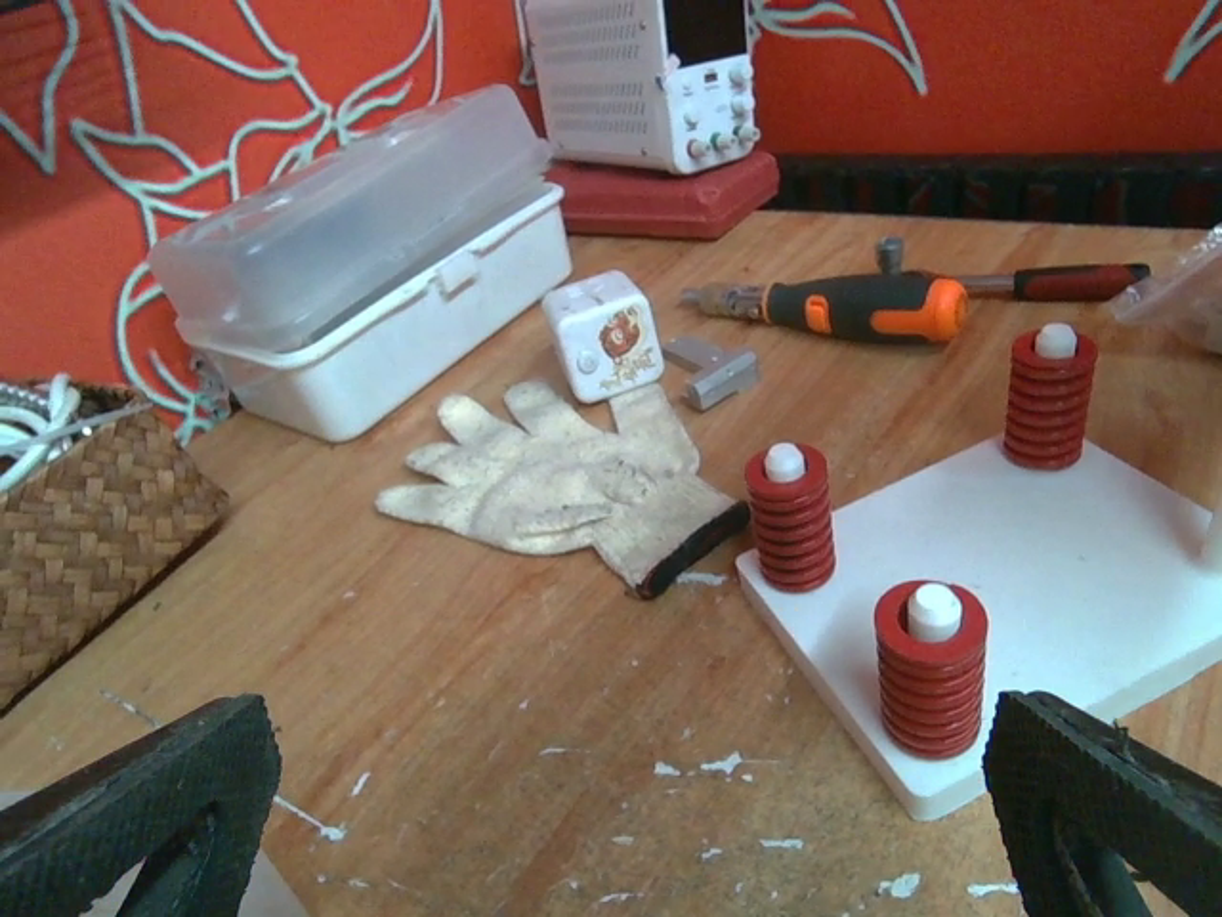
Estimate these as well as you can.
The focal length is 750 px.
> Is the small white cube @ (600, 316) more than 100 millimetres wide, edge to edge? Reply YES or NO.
NO
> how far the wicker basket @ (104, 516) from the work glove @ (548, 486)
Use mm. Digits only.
225
